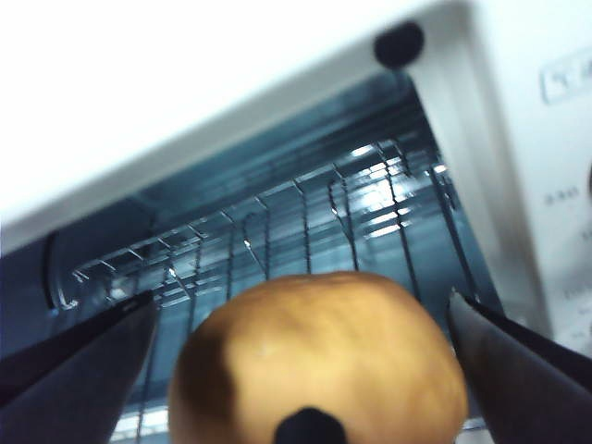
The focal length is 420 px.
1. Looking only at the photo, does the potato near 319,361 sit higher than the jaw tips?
no
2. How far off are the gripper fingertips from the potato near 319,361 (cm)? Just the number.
3.9
